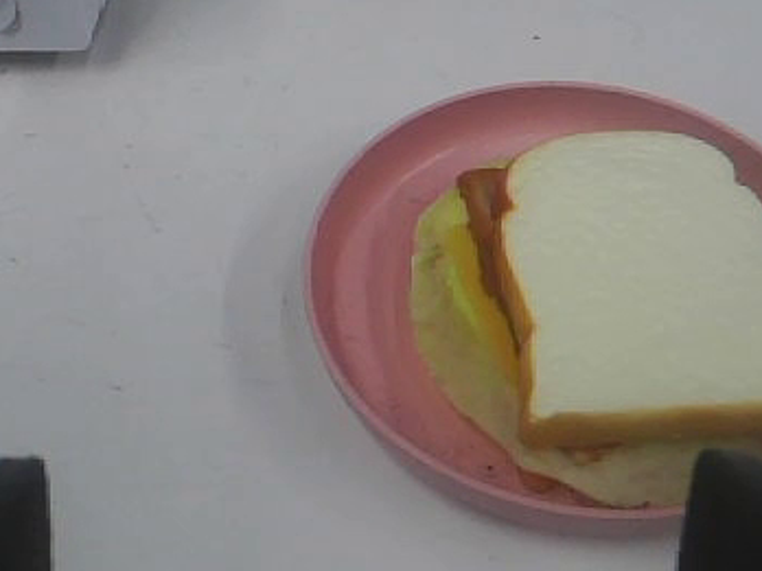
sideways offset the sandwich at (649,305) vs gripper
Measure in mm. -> 102mm to the right
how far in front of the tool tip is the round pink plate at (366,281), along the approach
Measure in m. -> approx. 0.31m
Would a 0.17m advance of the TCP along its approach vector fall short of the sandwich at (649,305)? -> yes
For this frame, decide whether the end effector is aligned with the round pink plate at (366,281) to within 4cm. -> no
